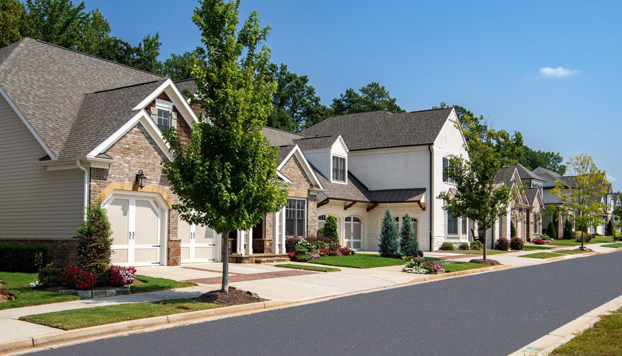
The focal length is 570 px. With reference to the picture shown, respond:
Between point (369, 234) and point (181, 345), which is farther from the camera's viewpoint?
point (369, 234)

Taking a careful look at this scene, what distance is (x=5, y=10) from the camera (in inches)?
1304

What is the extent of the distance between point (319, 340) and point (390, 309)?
3.92m

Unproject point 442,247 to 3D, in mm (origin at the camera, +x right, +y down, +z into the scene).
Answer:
(8547, 4544, 37094)

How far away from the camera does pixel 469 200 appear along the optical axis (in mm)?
27203

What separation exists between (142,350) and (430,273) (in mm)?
14793

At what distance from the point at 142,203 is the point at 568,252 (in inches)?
1204

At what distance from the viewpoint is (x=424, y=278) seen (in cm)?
2027

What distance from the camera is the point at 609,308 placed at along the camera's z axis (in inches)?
506

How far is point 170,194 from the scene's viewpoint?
20.7m

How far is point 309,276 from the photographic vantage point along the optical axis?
64.7ft

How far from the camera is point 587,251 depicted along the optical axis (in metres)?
40.2

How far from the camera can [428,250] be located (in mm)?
36188

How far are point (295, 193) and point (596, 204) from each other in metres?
28.8

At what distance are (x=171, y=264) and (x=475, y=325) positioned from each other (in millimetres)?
12814

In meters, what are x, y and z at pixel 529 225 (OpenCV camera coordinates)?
(20.90, 4.51, 54.47)

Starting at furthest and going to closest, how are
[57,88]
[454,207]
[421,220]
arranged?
[421,220]
[454,207]
[57,88]

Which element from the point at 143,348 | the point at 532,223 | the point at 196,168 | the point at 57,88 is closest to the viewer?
the point at 143,348

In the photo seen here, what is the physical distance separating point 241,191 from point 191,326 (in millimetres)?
3635

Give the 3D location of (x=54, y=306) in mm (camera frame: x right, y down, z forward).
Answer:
(-5602, 2808, 12438)

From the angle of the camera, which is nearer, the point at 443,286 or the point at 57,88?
the point at 443,286

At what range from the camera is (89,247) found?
15.2 metres
